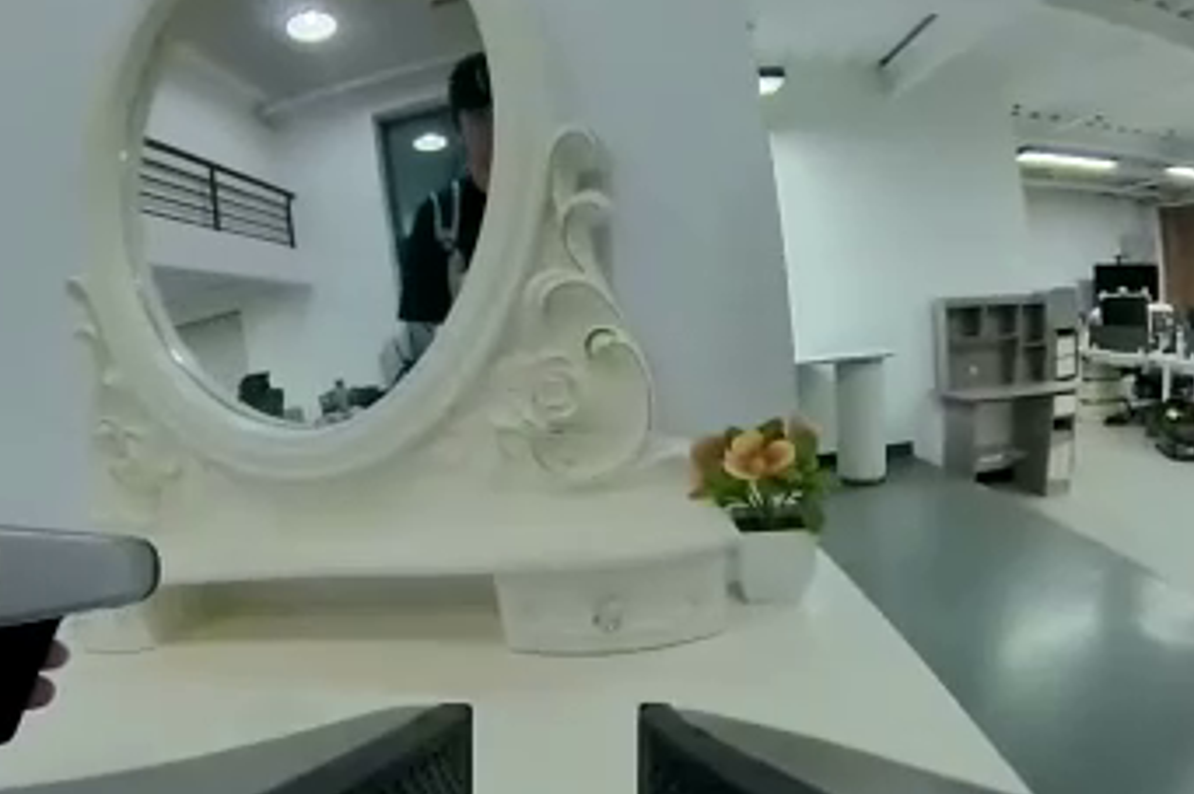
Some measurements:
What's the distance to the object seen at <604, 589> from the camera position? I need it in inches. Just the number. 14.3
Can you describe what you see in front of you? I see a cream dressing table with an oval mirror in a carved frame and a small pot of orange flowers, with an office-like room in the background.
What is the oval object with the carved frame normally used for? It is a mirror, used for looking at your own reflection.
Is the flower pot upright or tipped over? It is upright.
